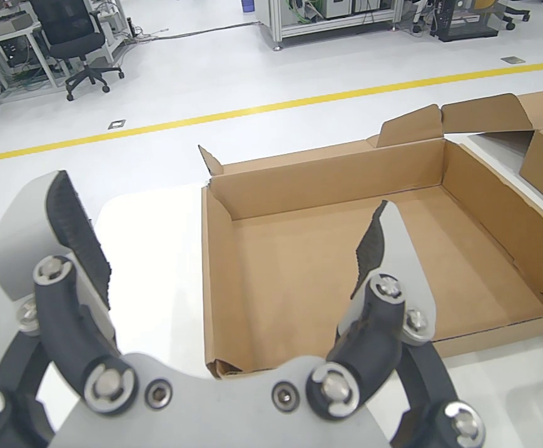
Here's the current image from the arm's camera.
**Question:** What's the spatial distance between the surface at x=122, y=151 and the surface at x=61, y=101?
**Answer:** 145.9 centimetres

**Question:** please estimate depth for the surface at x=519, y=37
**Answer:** 254.6 centimetres

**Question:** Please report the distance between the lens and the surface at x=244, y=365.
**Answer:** 26.5 centimetres

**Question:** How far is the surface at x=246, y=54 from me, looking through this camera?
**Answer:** 278.0 centimetres

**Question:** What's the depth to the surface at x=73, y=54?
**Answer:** 230.5 centimetres

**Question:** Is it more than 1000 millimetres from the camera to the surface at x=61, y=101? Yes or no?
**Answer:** Yes

